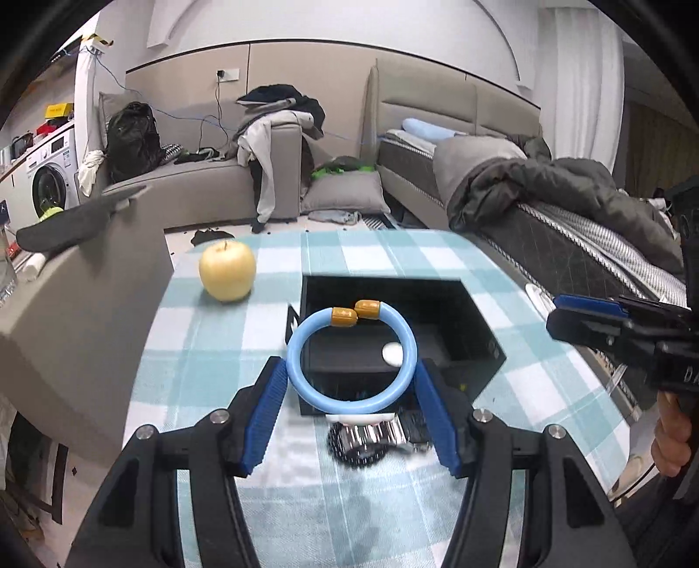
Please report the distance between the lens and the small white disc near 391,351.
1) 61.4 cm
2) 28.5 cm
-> 2
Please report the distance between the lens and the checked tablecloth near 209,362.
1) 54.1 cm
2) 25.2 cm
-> 2
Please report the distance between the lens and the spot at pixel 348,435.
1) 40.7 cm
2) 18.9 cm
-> 2
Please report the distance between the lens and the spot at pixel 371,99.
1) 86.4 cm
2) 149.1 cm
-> 2
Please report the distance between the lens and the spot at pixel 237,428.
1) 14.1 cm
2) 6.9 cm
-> 2
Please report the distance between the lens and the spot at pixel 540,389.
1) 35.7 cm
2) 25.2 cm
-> 2
